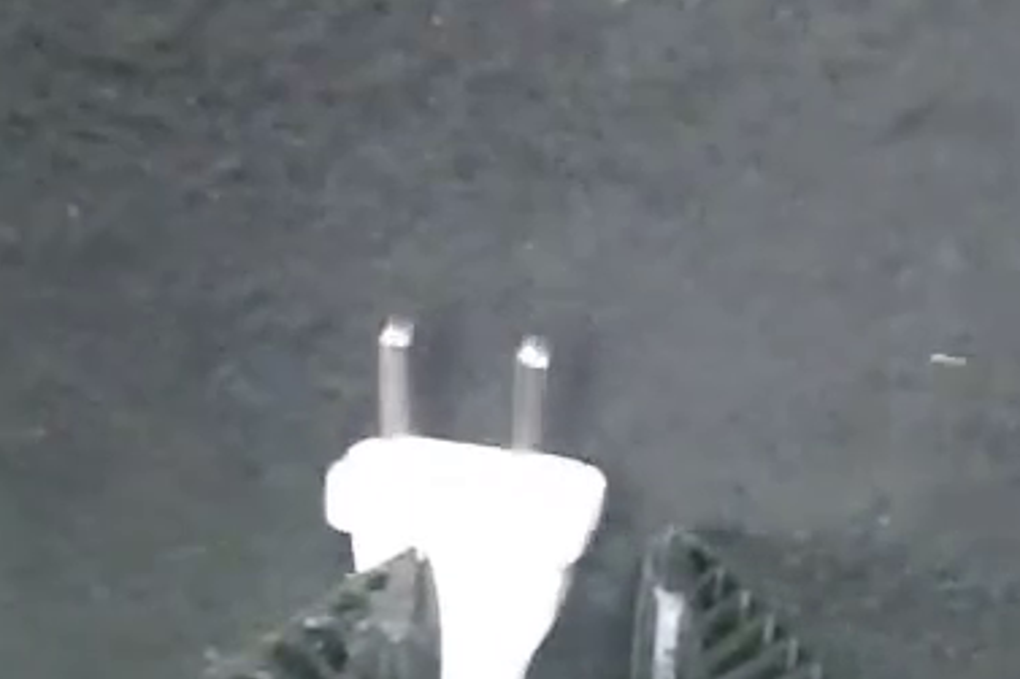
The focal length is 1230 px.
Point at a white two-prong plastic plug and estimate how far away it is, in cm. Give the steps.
Pixel: (499, 518)
Edge pixels: (328, 511), (563, 599)
Apparent size = sqrt((563 - 328)^2 + (599 - 511)^2) = 251 px
Real size ≈ 2.4 cm
Depth = focal length * real size / apparent size = 1230 * 2.4 / 251 = 11.8 cm
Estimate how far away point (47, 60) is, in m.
0.109
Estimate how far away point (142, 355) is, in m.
0.117
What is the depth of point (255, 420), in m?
0.119
